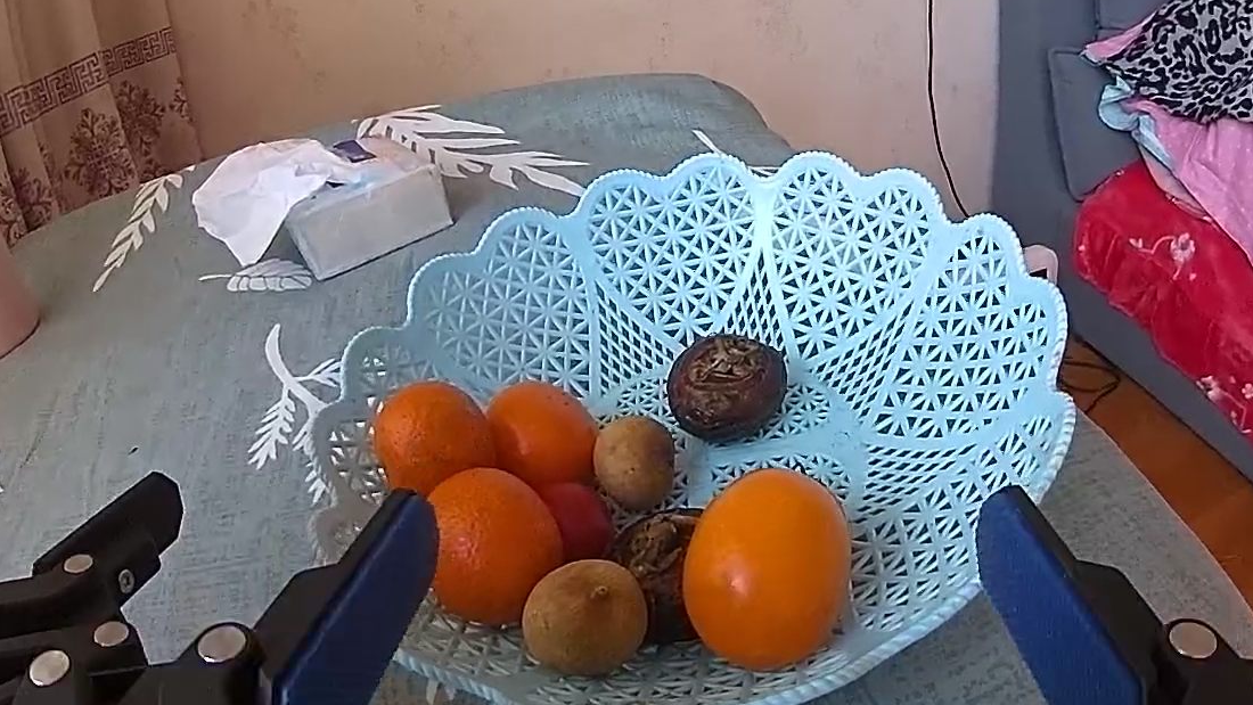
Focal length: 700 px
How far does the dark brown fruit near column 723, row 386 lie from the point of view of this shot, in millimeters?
Approx. 219 mm
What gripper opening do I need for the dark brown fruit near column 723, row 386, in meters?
Approx. 0.038 m
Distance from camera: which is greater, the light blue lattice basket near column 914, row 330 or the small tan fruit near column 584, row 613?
The light blue lattice basket
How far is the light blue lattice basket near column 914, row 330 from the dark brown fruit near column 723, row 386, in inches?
Approx. 2.6 in
